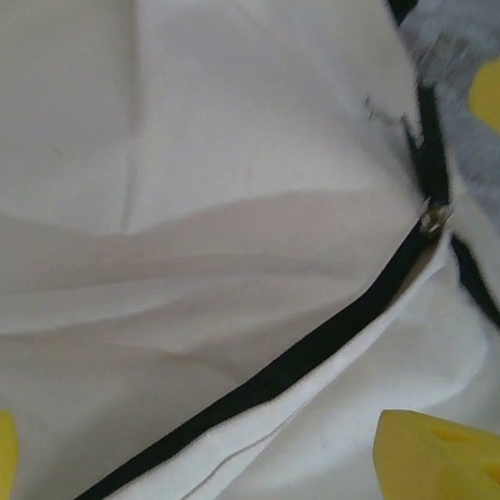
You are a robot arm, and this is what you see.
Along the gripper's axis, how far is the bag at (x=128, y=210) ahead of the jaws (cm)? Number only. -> 10.1
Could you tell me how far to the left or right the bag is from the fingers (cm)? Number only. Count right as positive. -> -2.6
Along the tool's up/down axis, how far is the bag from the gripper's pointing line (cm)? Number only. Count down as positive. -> -1.1
